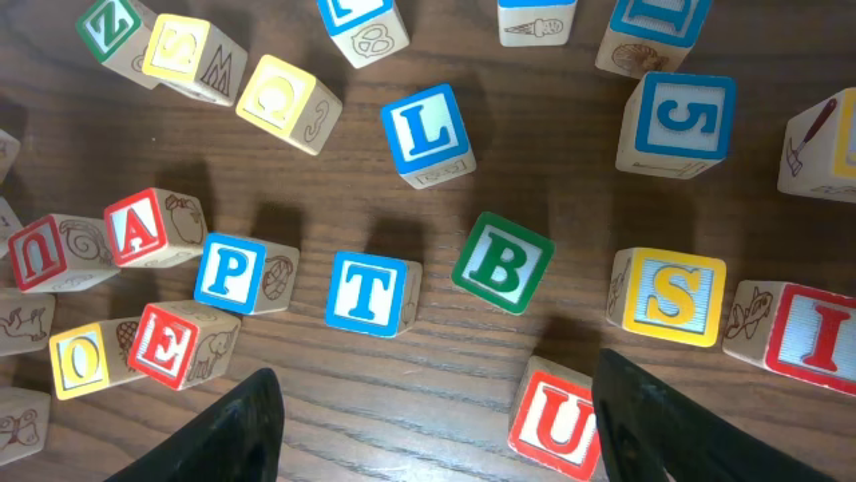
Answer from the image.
Someone named the side of the yellow-edged block seen at (666, 287) that the blue block seen at (364, 305) is on and got it right. Which side did they name, left or right?
Options: right | left
left
Reading the photo row by row from the bottom, which of the yellow block seen at (277, 93) or the blue block seen at (364, 305) would you reach first?
Options: the blue block | the yellow block
the blue block
If crop_x is updated from the yellow block seen at (277, 93)'s center x to the yellow-edged block seen at (666, 287)'s center x, does the crop move toward the left or right?
Options: right | left
right
If the yellow block seen at (277, 93) gets towed away from the middle of the image, which side goes first, right or left?
Options: right | left
left
